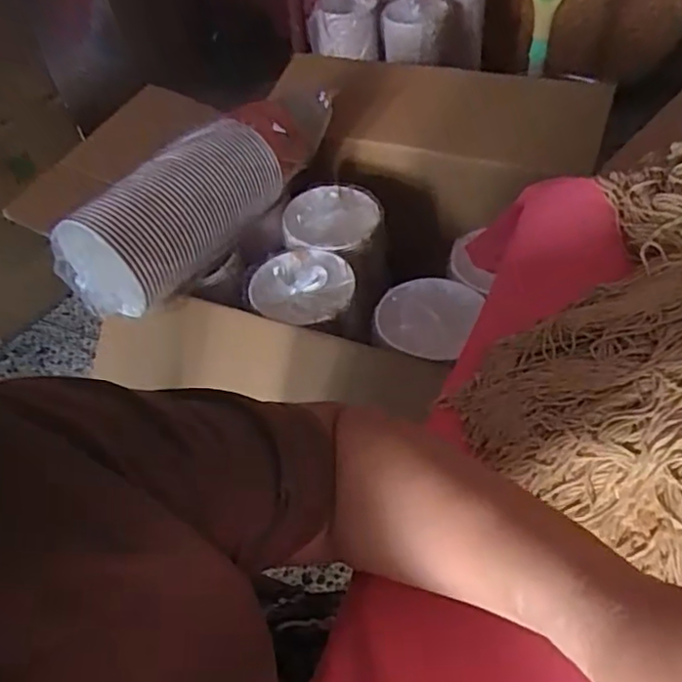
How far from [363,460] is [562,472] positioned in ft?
0.43

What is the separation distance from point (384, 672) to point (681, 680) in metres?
0.20

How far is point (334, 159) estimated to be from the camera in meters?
1.23

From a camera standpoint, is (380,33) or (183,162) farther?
(380,33)

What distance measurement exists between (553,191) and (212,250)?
1.729ft

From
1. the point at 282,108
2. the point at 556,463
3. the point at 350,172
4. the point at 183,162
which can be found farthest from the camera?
the point at 350,172

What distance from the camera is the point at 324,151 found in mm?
1220

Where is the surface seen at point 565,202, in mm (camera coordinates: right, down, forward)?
(207, -127, 582)

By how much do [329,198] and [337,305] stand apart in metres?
0.25

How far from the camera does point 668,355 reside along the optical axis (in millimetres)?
402

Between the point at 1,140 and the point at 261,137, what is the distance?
0.73 metres

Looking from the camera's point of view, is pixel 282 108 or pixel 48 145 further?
pixel 48 145

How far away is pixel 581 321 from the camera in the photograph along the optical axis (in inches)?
17.49

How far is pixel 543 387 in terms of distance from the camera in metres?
0.42

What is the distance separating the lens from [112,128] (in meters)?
1.39

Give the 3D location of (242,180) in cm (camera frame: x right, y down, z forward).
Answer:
(-15.1, -24.8, 97.4)

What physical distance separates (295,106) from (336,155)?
18.5 cm

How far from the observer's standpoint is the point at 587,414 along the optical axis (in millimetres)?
395

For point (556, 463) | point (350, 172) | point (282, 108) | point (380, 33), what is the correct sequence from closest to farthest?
1. point (556, 463)
2. point (282, 108)
3. point (350, 172)
4. point (380, 33)

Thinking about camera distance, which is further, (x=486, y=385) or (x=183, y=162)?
(x=183, y=162)

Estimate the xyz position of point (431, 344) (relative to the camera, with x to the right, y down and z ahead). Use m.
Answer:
(0.127, 0.005, 0.887)

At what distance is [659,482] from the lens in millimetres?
361

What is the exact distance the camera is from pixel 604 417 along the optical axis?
0.39 m
